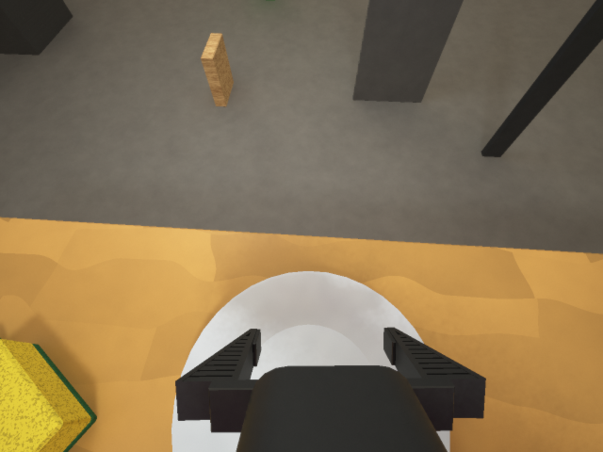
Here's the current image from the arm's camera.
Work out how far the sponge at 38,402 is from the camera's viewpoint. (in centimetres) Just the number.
19.0
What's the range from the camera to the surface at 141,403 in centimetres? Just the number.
22.1
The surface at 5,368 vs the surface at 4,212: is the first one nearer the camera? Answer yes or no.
Yes
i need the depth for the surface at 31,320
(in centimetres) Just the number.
25.2
